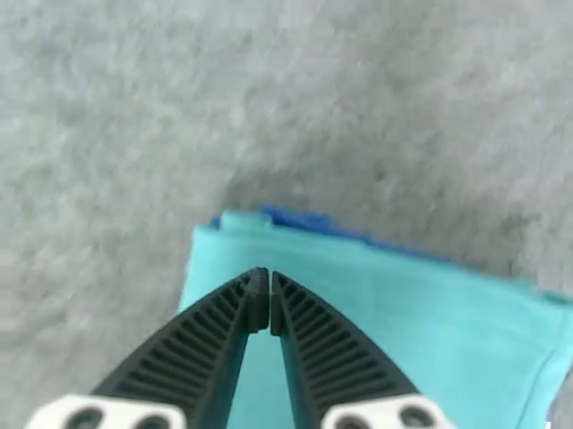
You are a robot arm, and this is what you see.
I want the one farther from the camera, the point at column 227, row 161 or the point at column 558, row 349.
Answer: the point at column 227, row 161
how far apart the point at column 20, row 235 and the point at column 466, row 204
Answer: 0.192 m
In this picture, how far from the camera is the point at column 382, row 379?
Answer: 0.086 m
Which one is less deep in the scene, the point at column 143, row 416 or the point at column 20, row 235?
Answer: the point at column 143, row 416
